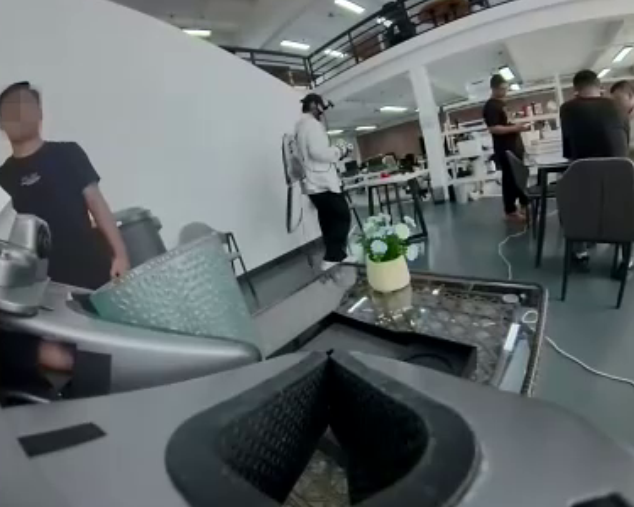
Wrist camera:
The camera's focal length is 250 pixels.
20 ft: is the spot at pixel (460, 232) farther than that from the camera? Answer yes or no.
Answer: No
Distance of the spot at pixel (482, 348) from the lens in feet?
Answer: 1.2 ft
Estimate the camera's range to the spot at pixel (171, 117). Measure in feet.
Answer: 6.5 ft
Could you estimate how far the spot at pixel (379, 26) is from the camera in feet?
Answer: 11.1 ft
